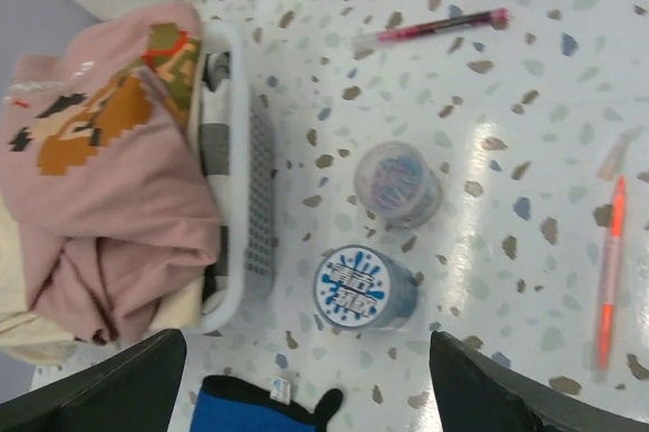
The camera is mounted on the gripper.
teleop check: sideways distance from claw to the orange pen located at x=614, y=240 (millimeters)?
That's 213 millimeters right.
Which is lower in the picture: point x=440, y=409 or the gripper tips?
Point x=440, y=409 is lower in the picture.
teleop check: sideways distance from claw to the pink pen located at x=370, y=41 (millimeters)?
That's 51 millimeters right.
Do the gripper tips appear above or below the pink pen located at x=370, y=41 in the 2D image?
In the 2D image, the gripper tips are below the pink pen located at x=370, y=41.
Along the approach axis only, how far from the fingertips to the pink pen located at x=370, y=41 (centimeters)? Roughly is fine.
36 centimeters in the pointing direction.
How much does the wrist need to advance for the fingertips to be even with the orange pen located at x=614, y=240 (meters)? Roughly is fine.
0.14 meters.
